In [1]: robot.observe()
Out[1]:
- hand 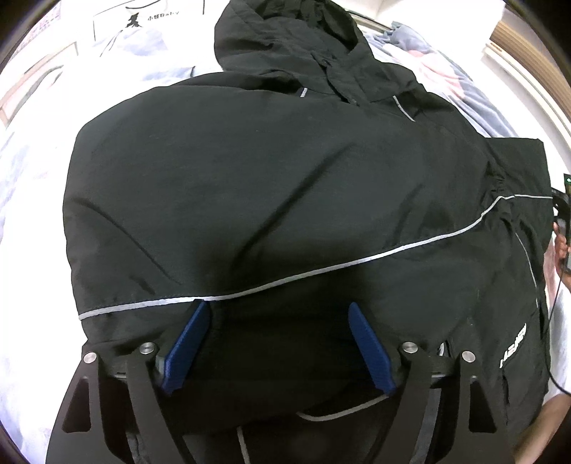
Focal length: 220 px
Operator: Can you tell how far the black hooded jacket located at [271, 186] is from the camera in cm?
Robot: 11.2 cm
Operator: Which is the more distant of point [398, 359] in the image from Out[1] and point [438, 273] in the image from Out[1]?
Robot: Point [438, 273] in the image from Out[1]
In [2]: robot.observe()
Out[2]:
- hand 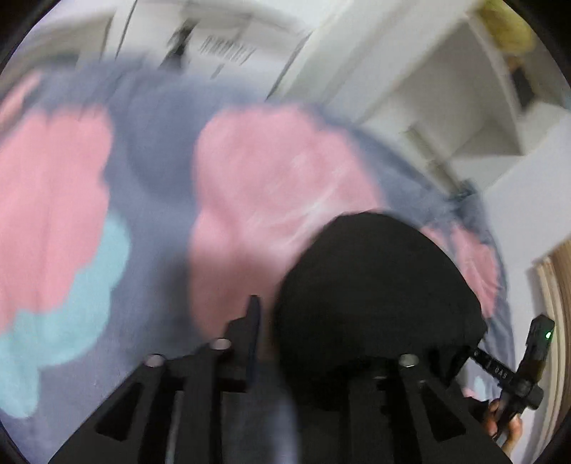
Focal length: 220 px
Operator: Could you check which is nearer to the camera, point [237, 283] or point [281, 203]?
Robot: Point [237, 283]
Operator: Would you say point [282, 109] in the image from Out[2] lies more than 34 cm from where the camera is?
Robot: No
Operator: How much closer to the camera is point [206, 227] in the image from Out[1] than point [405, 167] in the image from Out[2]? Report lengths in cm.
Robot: 25.2 cm
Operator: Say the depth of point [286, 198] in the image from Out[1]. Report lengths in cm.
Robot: 11.2 cm
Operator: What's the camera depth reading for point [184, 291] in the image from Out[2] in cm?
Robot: 13.1 cm
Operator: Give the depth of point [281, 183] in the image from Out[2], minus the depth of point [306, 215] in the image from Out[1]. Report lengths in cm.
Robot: 8.1 cm
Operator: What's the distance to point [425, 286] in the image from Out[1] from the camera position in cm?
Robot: 12.0 cm
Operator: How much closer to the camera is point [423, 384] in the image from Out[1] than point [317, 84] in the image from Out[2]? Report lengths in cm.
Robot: 26.0 cm
